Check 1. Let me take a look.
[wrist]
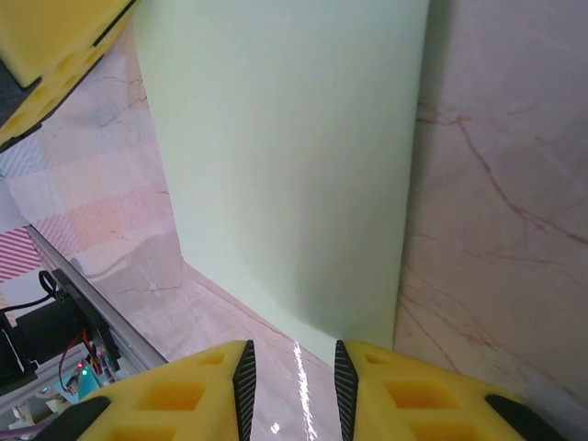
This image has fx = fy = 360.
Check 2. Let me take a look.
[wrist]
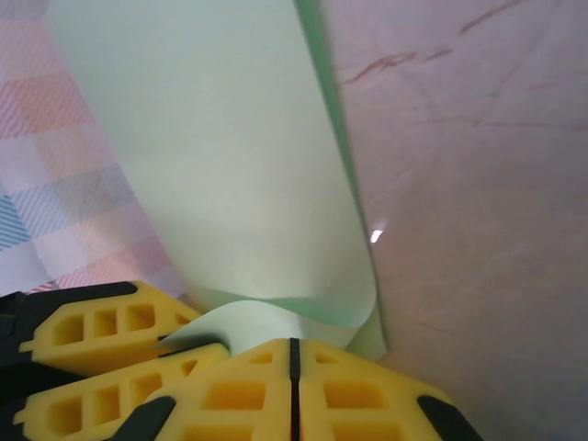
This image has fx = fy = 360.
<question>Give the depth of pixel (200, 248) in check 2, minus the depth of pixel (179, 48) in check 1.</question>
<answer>3.0 cm</answer>
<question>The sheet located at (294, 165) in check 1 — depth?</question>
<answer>8.1 cm</answer>
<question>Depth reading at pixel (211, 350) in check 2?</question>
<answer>12.5 cm</answer>
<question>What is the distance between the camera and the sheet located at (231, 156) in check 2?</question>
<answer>9.1 cm</answer>
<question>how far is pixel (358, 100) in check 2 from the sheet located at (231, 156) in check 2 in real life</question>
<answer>4.0 cm</answer>
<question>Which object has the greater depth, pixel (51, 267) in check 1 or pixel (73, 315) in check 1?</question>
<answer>Pixel (51, 267) in check 1</answer>
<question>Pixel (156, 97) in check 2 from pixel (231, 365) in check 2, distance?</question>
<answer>7.5 cm</answer>
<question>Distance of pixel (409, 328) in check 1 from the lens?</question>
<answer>7.5 cm</answer>
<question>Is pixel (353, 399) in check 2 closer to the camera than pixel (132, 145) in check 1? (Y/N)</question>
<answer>Y</answer>
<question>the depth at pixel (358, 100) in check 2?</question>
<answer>6.1 cm</answer>
